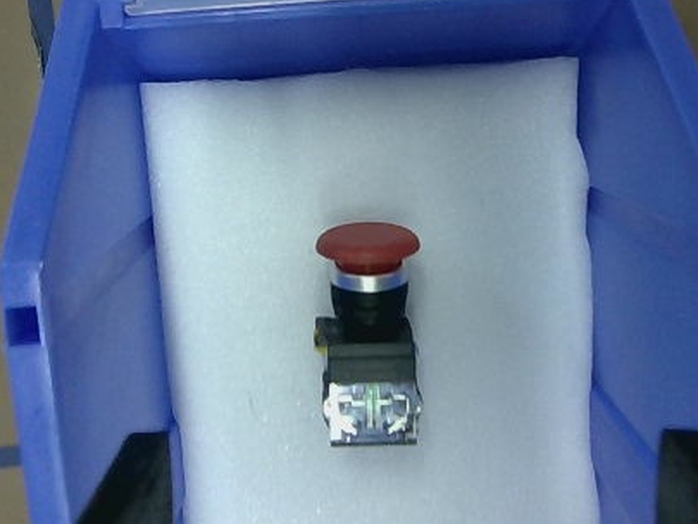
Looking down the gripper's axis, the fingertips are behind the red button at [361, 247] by 12.6cm.
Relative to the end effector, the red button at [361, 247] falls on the left.
